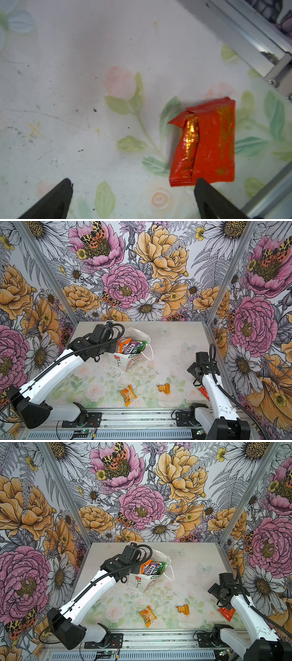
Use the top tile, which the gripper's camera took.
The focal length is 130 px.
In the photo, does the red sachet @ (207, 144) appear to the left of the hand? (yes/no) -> No.
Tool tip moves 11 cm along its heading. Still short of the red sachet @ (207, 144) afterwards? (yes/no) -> No.
